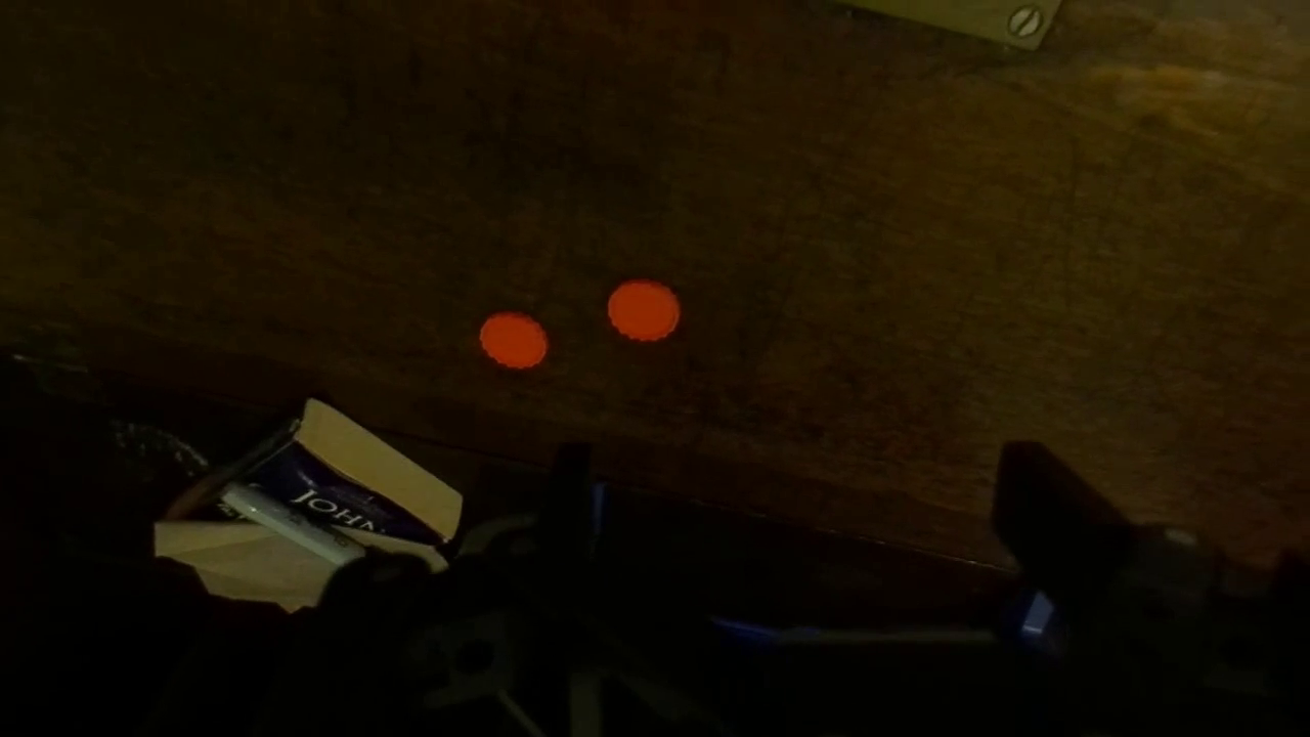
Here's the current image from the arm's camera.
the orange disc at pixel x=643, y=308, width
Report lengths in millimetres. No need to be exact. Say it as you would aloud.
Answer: thirty-two millimetres
